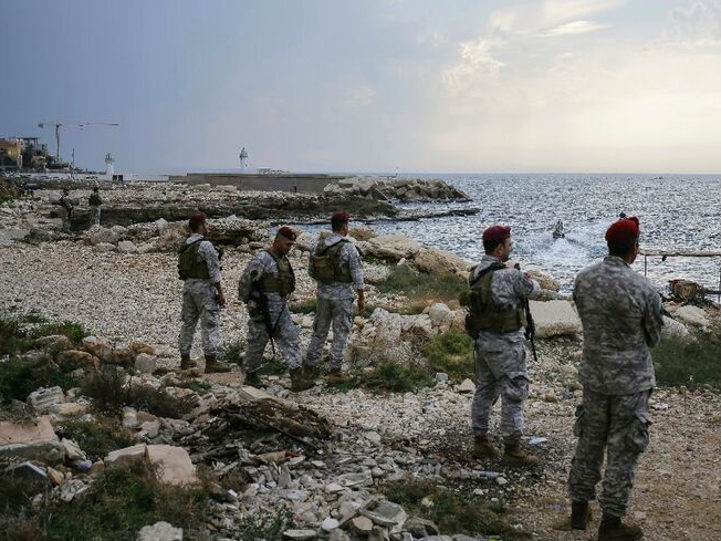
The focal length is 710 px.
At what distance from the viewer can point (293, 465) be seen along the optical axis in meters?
5.52

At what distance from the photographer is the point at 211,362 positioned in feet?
28.7

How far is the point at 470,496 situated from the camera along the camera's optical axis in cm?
523

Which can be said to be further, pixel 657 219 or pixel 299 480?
pixel 657 219

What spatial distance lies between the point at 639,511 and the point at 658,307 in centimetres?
160

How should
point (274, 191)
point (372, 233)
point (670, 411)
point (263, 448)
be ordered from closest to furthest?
point (263, 448) < point (670, 411) < point (372, 233) < point (274, 191)

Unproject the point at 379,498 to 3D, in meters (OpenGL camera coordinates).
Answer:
(0.14, -1.61, -5.00)

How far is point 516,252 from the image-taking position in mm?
32192

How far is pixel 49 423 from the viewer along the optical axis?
17.0 feet

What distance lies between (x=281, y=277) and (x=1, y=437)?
3532 millimetres

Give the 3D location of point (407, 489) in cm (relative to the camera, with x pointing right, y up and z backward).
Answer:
(35, -161, -518)

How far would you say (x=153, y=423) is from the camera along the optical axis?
19.9 ft

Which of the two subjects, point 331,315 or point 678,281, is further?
point 678,281

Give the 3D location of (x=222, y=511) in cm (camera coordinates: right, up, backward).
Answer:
(-89, -157, -466)

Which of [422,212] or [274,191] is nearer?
[422,212]

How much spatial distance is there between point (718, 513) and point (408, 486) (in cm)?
221

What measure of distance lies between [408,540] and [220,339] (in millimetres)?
6692

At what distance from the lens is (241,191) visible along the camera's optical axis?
70097mm

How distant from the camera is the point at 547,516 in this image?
4.92 m

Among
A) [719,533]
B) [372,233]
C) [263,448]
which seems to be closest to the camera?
[719,533]

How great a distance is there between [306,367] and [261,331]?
74 centimetres

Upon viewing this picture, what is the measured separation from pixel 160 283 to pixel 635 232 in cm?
1280

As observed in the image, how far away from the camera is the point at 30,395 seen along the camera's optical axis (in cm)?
675
